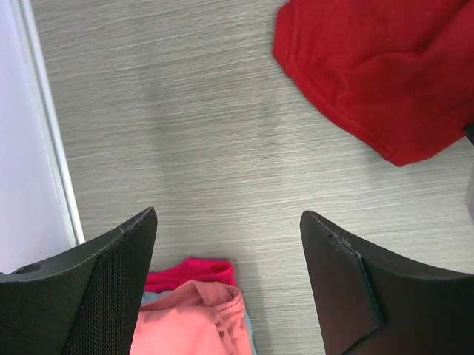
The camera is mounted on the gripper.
Operator: Measure how far the red cloth at column 384, row 68 is from the gripper's fingertips. [metres] Tell me briefly.
Robot: Close to 0.254 meters.
